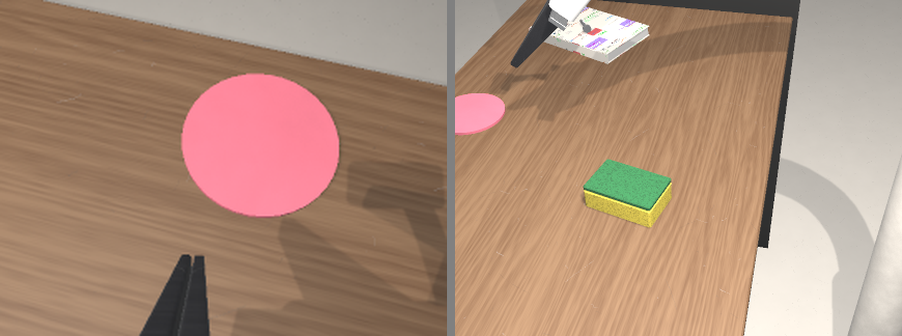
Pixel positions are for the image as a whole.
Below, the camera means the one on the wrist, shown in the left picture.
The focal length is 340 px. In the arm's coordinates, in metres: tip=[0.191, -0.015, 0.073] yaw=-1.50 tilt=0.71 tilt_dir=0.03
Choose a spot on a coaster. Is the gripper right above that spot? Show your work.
Coaster: pixel (260, 145)
Where the gripper would land, going straight down: (204, 286)
Gap right in the picture ≈ 0.032 m
Gap up in the picture ≈ 0.086 m
Picture right, in the arm's axes = (cos(yaw), sin(yaw)) = (cos(-1.50), sin(-1.50)) = (0.071, -0.997)
Picture up, in the arm's axes = (-sin(yaw), cos(yaw)) = (0.997, 0.071)
Move = gap right * picture right + gap up * picture up = 0.032 * (0.071, -0.997) + 0.086 * (0.997, 0.071) = (0.088, -0.026) m
Goal = tip + move = (0.191, -0.015) + (0.088, -0.026) = (0.279, -0.041) m
Distance to move = sqrt(0.088^2 + (-0.026)^2) = 0.092 m
Lined up (within 0.02 m)? 0.092 >= 0.02, so no
